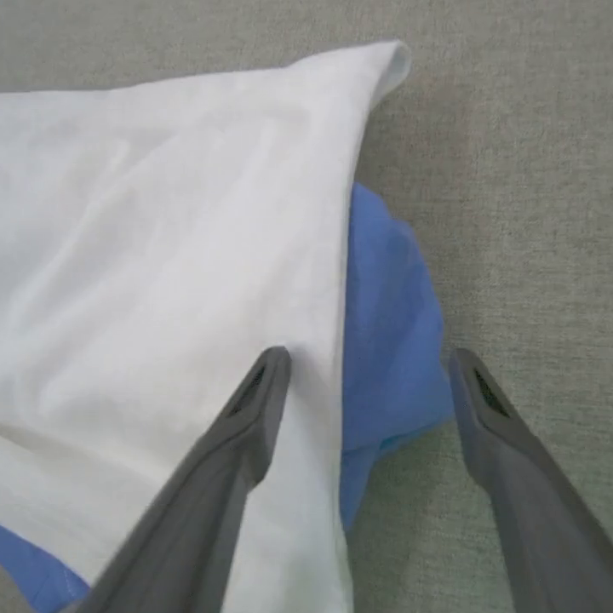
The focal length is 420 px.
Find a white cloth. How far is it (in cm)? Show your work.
Pixel: (88, 243)
Edge pixels: (74, 569), (125, 89)
Span in the image = √((125 − 74)² + (569 − 89)²) = 483 px
Physical span ≈ 19.4 cm
Depth = focal length × physical span / span in the image = 420 × 19.4 / 483 = 16.9 cm
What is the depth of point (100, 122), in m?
0.181
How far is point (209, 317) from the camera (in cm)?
13.7
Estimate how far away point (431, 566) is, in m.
0.125
